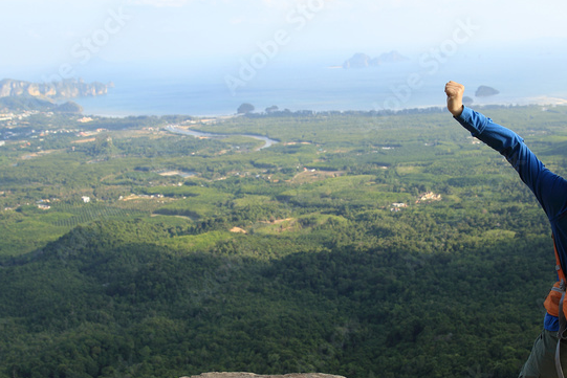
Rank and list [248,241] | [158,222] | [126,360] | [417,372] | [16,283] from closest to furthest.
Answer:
1. [417,372]
2. [126,360]
3. [16,283]
4. [248,241]
5. [158,222]

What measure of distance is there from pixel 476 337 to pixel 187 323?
17895 mm

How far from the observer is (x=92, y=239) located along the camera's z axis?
55267 millimetres

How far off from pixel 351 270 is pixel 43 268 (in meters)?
25.0

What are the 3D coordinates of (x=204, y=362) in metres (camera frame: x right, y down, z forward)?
(-3.56, 8.02, 25.97)

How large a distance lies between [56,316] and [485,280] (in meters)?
27.5

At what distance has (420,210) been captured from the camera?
6346 centimetres

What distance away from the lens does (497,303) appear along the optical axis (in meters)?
28.6

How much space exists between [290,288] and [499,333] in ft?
64.4

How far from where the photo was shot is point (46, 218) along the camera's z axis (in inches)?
2976

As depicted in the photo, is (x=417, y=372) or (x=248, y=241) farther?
(x=248, y=241)

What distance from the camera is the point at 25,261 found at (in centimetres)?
5546

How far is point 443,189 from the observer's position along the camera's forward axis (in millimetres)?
75788

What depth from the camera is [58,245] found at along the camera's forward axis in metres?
53.7

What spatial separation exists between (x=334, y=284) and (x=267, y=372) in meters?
17.6

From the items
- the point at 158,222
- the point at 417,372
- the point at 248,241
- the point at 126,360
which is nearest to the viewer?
the point at 417,372

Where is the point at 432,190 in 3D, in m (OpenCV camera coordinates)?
(20.36, 0.22, 76.19)

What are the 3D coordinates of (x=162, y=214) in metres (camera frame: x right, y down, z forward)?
(-15.22, 3.47, 75.24)

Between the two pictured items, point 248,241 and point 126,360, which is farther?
point 248,241

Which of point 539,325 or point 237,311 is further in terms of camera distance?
point 237,311

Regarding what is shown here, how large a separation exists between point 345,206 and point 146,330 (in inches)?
1641

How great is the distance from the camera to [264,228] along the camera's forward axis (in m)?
64.2

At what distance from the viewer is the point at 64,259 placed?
168 ft
